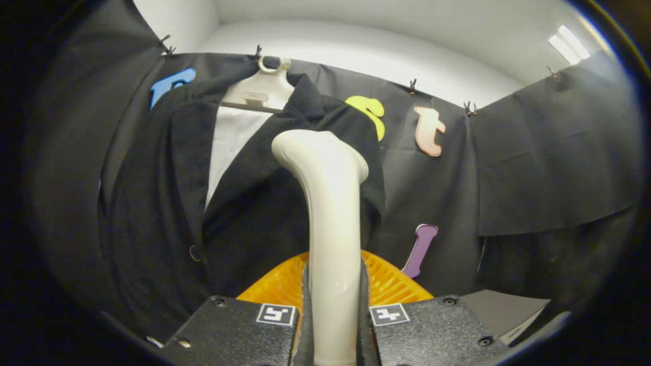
The range from the camera to the white shirt at (234, 145) is 247 millimetres.
Measured from the camera, the garment steamer at (329, 216) is 117 millimetres away.
The segment joining the white shirt at (234, 145) and the spot at (212, 274) has a length of 188 millimetres.
The camera's distance to the dark jacket at (178, 203) is greater than its distance to the orange ribbed basket at (391, 283) by 113 millimetres.
Straight-line distance, the garment steamer at (329, 216) to the dark jacket at (178, 203): 201 millimetres.
The distance between the lens and the spot at (393, 101) is 860 millimetres.
The distance from the camera to the spot at (248, 180) is 221 millimetres.
Of the two, the spot at (238, 44) and the spot at (409, 290), the one nearest the camera is the spot at (409, 290).
